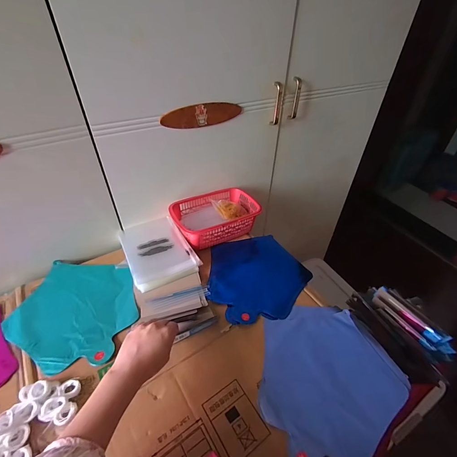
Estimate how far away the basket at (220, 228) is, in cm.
70.6
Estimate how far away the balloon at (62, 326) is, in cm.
52.3
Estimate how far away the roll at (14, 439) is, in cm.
36.3
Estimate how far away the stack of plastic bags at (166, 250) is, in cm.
63.0
